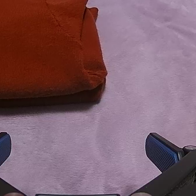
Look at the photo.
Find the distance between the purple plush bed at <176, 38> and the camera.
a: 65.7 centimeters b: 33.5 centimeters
b: 33.5 centimeters
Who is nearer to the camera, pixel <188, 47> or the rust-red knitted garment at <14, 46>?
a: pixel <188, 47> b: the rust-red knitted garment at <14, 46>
b: the rust-red knitted garment at <14, 46>
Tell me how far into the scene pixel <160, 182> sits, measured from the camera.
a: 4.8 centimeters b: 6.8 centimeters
b: 6.8 centimeters
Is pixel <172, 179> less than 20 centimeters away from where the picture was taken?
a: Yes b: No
a: Yes
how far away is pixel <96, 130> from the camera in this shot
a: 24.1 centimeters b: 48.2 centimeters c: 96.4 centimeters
a: 24.1 centimeters
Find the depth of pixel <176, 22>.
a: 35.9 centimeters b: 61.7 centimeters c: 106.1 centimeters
a: 35.9 centimeters
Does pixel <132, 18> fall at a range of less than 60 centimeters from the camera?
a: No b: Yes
b: Yes
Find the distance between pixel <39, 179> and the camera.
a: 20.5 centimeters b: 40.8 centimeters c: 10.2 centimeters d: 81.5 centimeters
a: 20.5 centimeters
